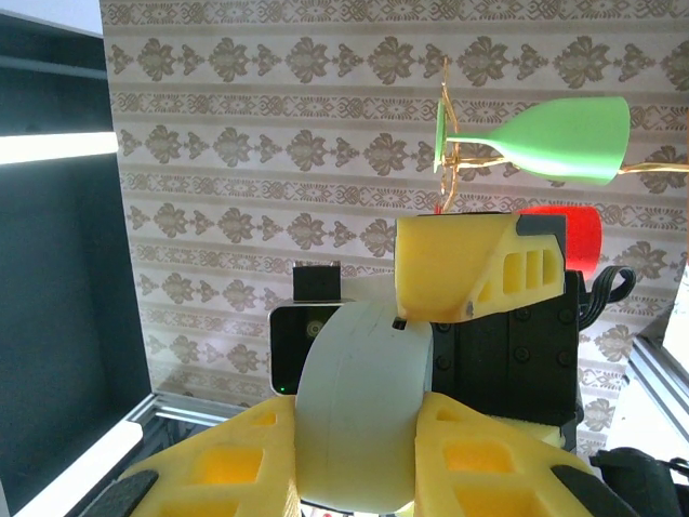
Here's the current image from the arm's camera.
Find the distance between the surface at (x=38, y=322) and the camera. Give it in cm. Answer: 280.2 centimetres.
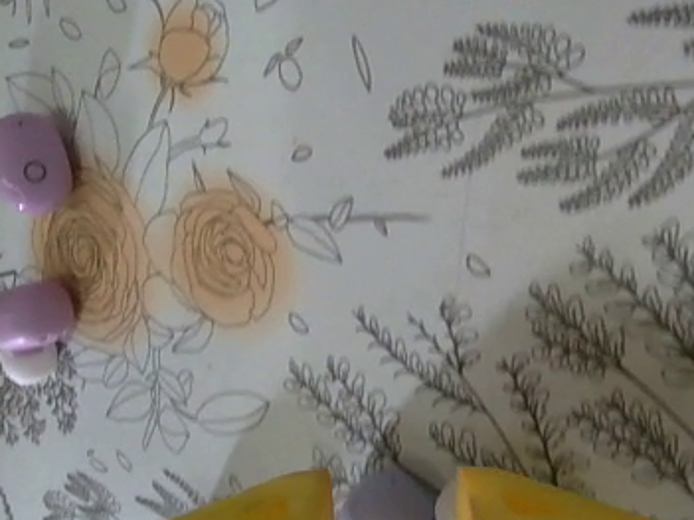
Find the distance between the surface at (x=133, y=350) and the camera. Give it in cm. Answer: 16.7 centimetres.
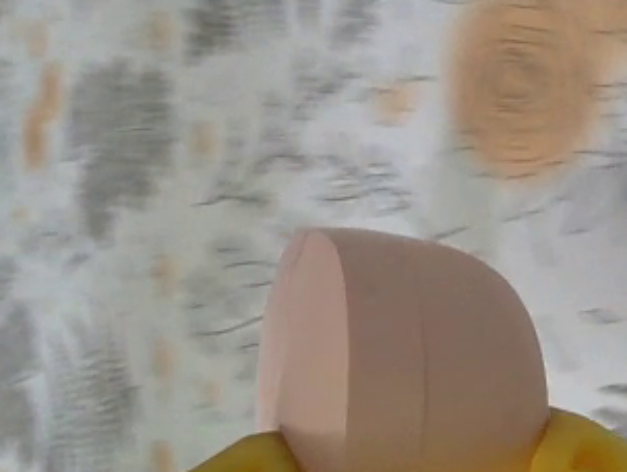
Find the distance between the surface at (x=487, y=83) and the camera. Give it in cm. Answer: 17.9 centimetres.
